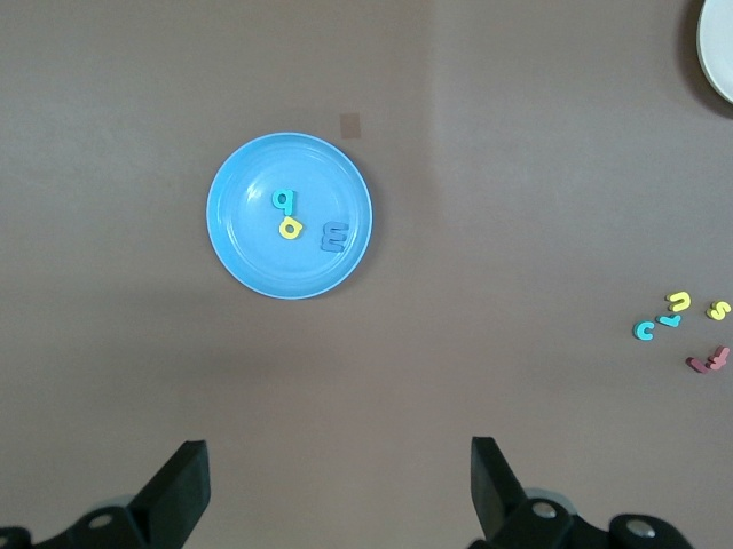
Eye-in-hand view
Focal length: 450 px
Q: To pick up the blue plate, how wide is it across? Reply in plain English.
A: Width-wise, the blue plate comes in at 0.198 metres.
